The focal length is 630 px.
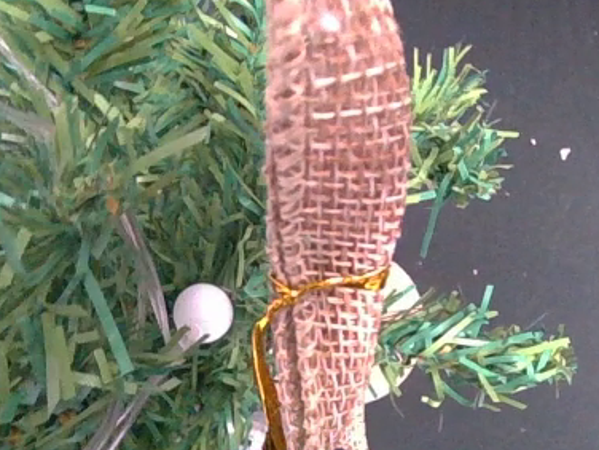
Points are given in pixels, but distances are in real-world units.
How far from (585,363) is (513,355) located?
0.181 m

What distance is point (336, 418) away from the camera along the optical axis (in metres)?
0.085

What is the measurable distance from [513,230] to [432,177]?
0.205 meters

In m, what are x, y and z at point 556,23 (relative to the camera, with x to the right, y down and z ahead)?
(0.143, -0.112, 0.351)

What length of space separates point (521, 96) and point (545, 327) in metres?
0.129

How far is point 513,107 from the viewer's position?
355 millimetres

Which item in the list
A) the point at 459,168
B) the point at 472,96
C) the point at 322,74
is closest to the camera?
the point at 322,74

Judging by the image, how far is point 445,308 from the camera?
17.9 cm

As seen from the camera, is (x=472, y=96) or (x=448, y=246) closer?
(x=472, y=96)

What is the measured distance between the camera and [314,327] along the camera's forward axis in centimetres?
8.2

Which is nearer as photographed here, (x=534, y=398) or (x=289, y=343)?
(x=289, y=343)

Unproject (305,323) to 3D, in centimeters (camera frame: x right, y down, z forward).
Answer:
(0.1, 1.3, 8.2)

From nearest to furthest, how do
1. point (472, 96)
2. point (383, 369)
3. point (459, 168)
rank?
1. point (459, 168)
2. point (383, 369)
3. point (472, 96)

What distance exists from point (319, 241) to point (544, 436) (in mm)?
294

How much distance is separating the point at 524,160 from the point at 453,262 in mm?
69

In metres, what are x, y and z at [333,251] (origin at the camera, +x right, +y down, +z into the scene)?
(0.004, 0.003, 0.081)

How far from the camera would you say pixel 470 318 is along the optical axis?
0.570ft

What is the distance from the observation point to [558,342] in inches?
6.56

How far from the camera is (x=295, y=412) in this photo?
0.083 meters

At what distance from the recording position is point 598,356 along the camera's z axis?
31.6 centimetres

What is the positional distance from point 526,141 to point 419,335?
211 millimetres

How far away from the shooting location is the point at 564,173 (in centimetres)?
33.8

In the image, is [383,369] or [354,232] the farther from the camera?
[383,369]
